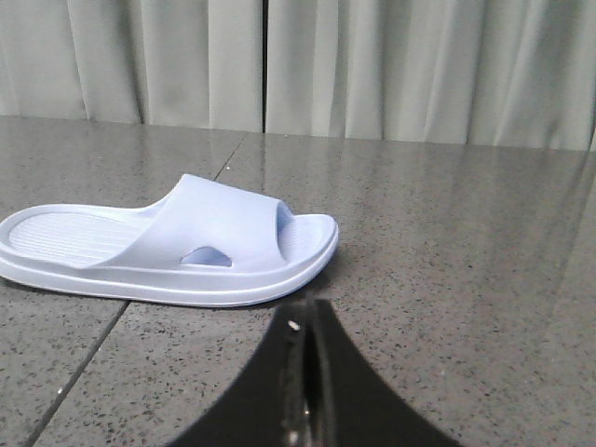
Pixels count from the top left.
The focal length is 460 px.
required lateral move for the slipper: left
fingertip plane to the slipper: 0.158 meters
